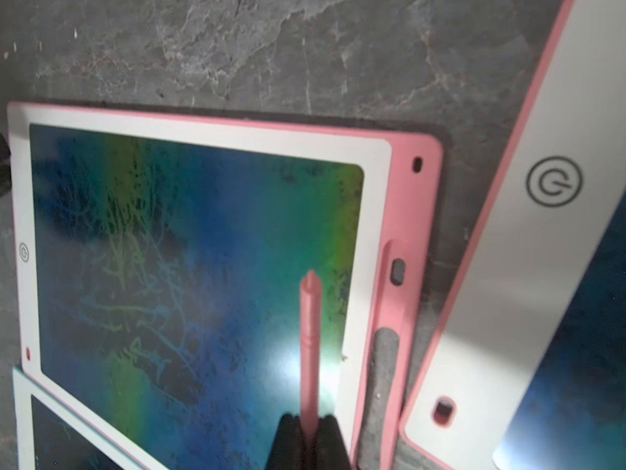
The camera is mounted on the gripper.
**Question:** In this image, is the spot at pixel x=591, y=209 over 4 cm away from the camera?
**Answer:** Yes

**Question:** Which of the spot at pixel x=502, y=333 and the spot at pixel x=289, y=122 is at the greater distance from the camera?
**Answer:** The spot at pixel x=289, y=122

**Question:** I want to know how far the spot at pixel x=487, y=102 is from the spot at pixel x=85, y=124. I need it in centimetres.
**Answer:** 21 cm

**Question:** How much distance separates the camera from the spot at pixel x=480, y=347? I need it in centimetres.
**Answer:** 11 cm

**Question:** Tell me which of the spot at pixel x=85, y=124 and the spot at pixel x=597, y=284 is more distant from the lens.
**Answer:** The spot at pixel x=85, y=124

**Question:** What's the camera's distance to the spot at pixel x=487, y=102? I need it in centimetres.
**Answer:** 11 cm

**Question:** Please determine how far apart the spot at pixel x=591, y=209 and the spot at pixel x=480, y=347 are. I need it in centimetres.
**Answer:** 5 cm

